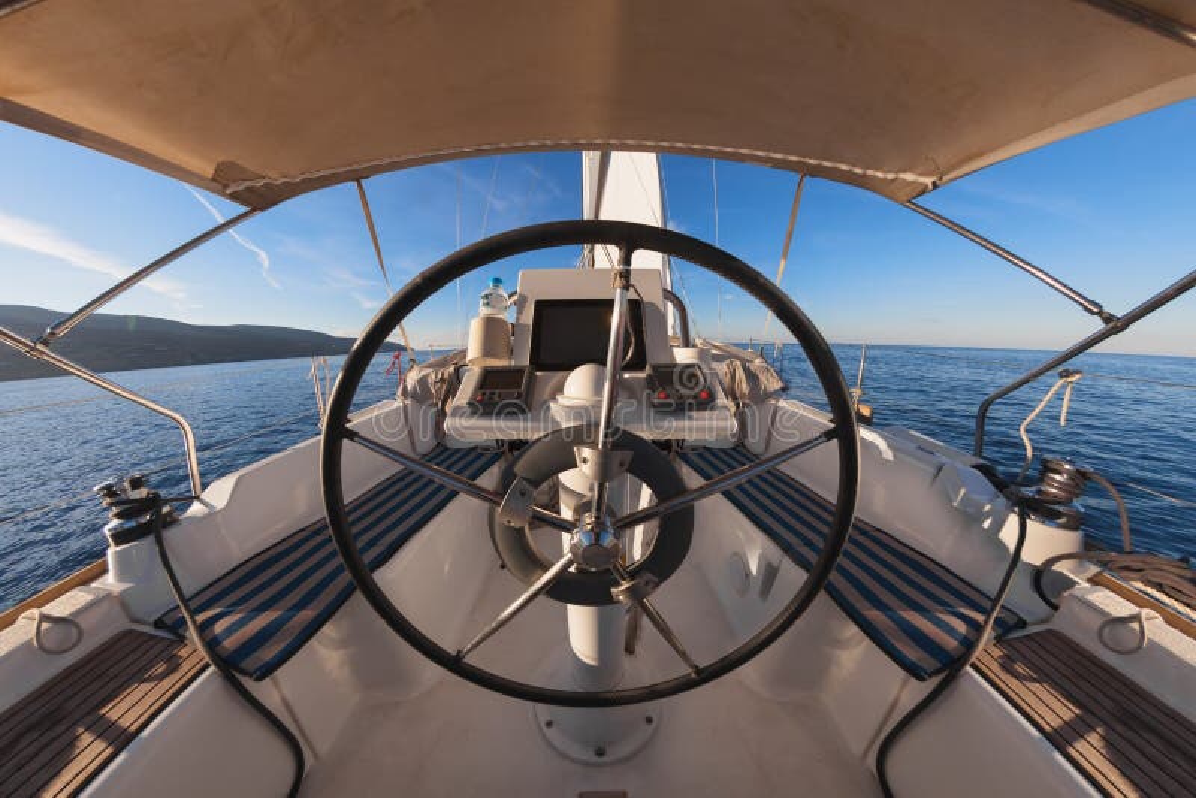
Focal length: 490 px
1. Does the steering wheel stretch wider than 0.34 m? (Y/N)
Y.
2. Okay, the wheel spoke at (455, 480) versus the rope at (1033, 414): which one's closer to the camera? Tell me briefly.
The wheel spoke, by the look of it.
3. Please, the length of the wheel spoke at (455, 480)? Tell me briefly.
0.38 m, roughly.
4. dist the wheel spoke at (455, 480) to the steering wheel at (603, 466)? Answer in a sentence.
I'd say 0.24 m.
